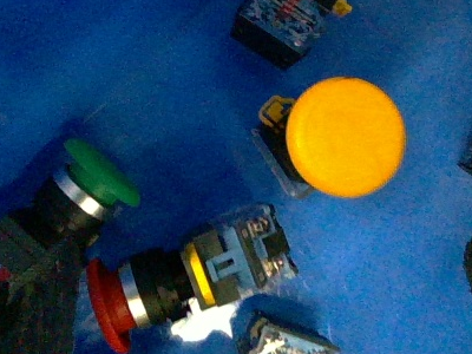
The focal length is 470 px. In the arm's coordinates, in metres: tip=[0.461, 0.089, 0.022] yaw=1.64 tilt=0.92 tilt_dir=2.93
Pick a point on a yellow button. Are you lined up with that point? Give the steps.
Yellow button: at (345, 136)
Spot straight below the gripper: (165, 276)
Gap right in the picture ≈ 0.037 m
Gap up in the picture ≈ 0.039 m
Picture right, in the arm's axes = (cos(yaw), sin(yaw)) = (cos(1.64), sin(1.64)) = (-0.069, 0.998)
Picture up, in the arm's axes = (-sin(yaw), cos(yaw)) = (-0.998, -0.069)
Move = gap right × picture right + gap up × picture up = 0.037 × (-0.069, 0.998) + 0.039 × (-0.998, -0.069) = (-0.041, 0.034) m
Goal = tip + move = (0.461, 0.089) + (-0.041, 0.034) = (0.420, 0.123) m
Length of the move = √((-0.041)² + 0.034²) = 0.053 m
Lined up (within 0.02 m)? 0.053 ≥ 0.02, so no
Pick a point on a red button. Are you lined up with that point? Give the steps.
Red button: at (152, 290)
Spot straight below the gripper: (165, 276)
Gap right in the picture ≈ -0.004 m
Gap up in the picture ≈ -0.005 m
Picture right, in the arm's axes = (cos(yaw), sin(yaw)) = (cos(1.64), sin(1.64)) = (-0.069, 0.998)
Picture up, in the arm's axes = (-sin(yaw), cos(yaw)) = (-0.998, -0.069)
Move = gap right × picture right + gap up × picture up = -0.004 × (-0.069, 0.998) + (-0.005) × (-0.998, -0.069) = (0.005, -0.004) m
Goal = tip + move = (0.461, 0.089) + (0.005, -0.004) = (0.466, 0.085) m
Length of the move = √(0.005² + (-0.004)²) = 0.006 m
Lined up (within 0.02 m)? 0.006 < 0.02, so yes
